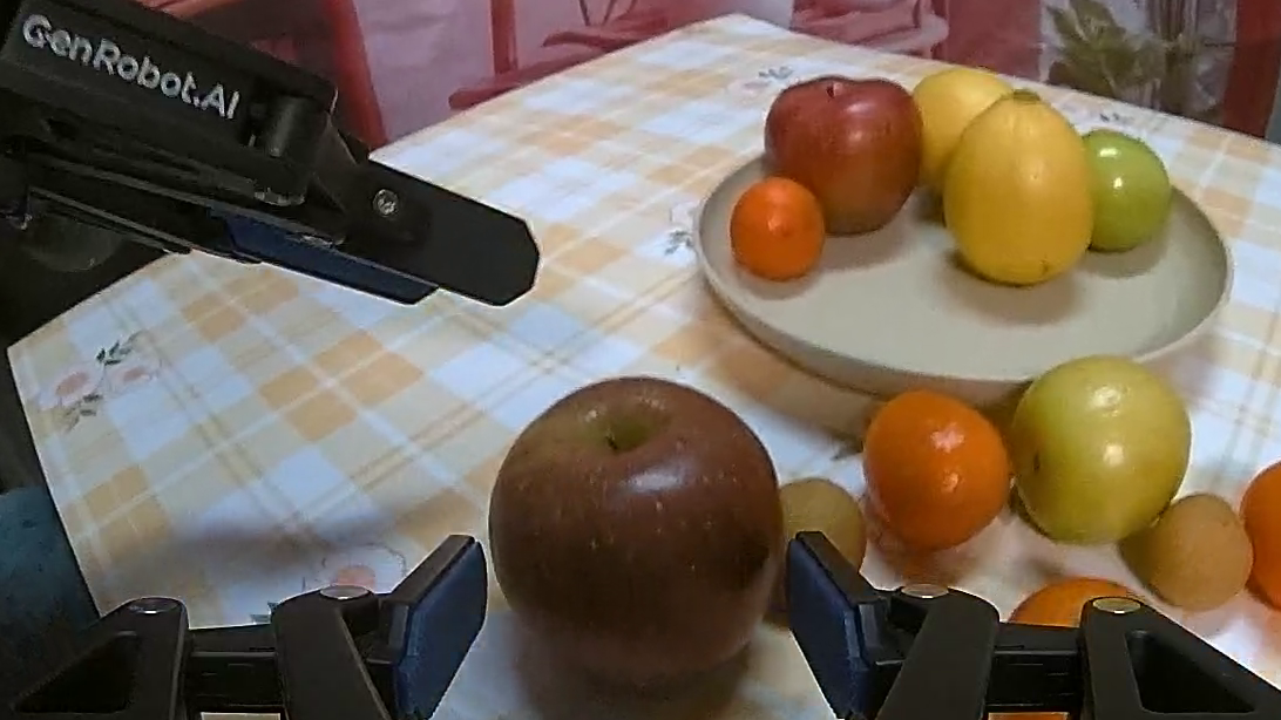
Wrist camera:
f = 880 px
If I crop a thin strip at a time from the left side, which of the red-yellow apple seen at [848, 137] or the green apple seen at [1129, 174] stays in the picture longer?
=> the green apple
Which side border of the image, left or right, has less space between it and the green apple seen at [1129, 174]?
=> right
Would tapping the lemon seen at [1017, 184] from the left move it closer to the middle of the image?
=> no
